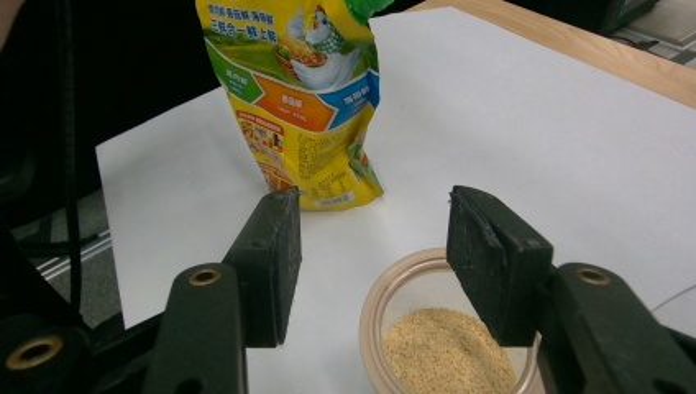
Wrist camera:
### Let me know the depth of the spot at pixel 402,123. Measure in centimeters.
approx. 37 centimetres

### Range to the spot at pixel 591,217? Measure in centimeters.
approx. 27 centimetres

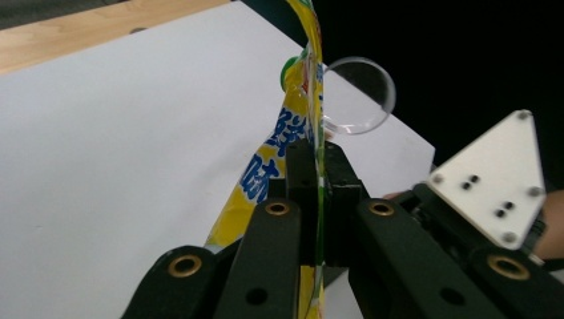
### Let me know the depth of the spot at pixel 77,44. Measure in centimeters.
approx. 39 centimetres

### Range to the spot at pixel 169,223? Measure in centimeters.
approx. 29 centimetres

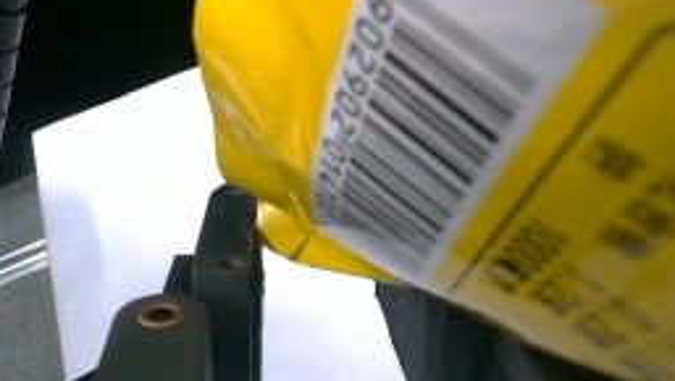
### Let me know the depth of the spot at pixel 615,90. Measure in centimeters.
approx. 5 centimetres

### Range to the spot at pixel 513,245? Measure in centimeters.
approx. 7 centimetres

